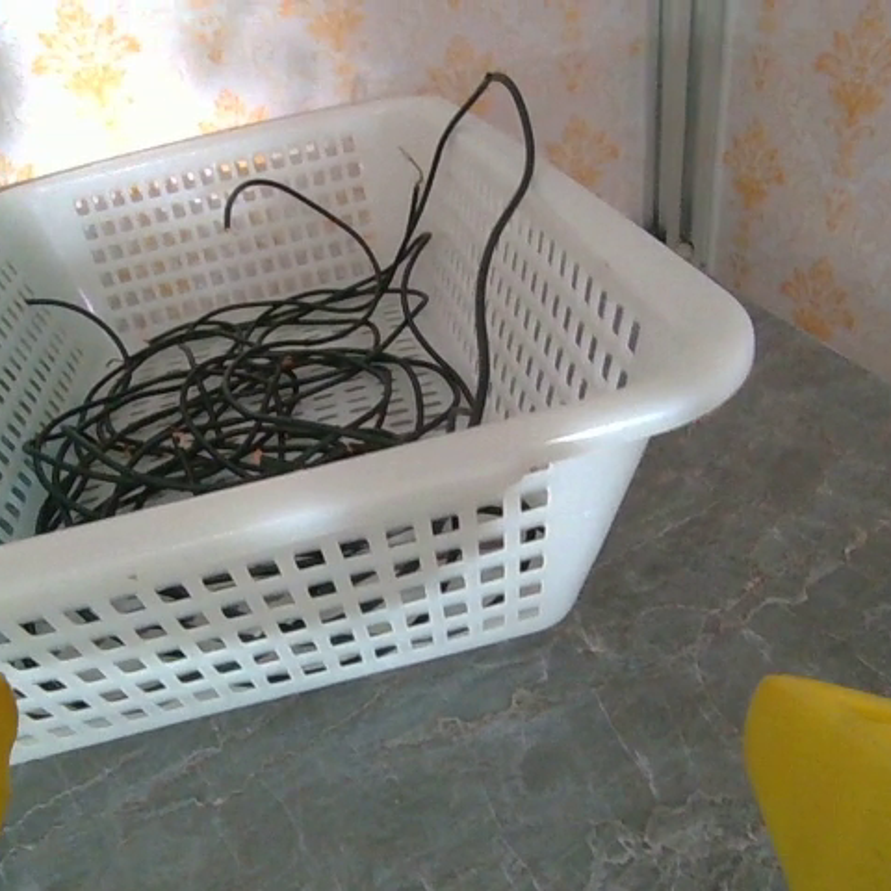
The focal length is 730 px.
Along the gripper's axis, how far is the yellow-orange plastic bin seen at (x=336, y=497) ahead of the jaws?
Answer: can't see any yellow-orange plastic bin
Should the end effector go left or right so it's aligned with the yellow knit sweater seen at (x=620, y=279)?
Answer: no yellow knit sweater in this image
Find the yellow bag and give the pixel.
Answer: not in frame
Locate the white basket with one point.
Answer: (x=336, y=594)
